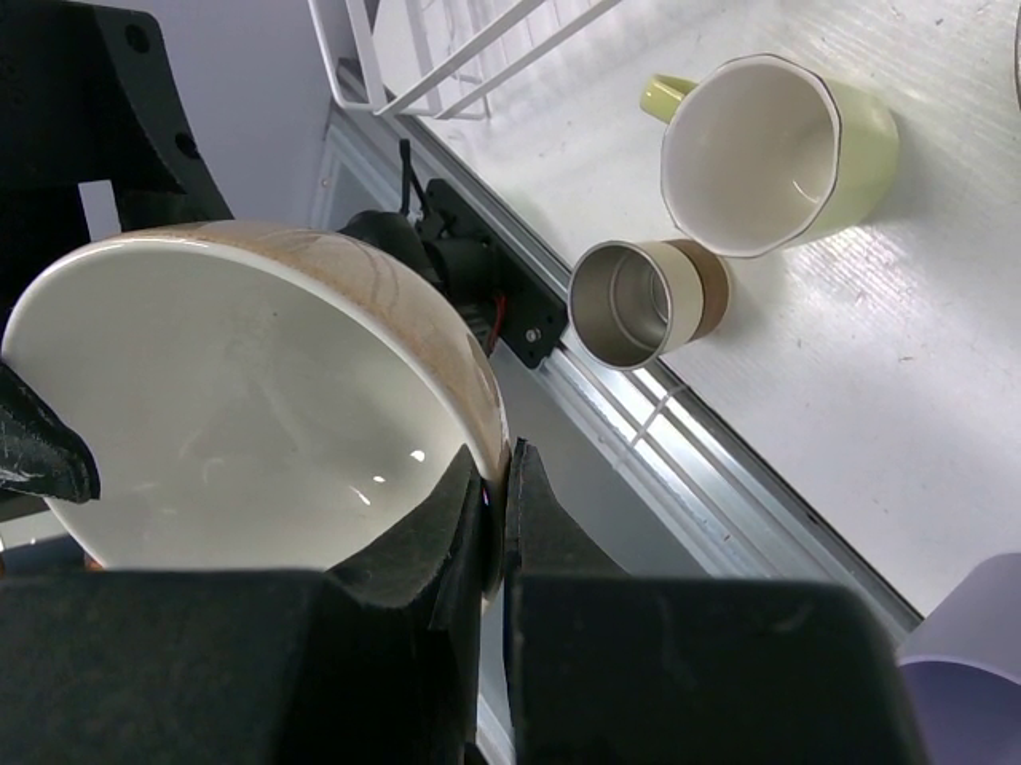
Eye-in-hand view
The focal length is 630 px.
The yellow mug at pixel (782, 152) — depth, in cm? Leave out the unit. 34.0
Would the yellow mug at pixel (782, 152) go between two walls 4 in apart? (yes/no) yes
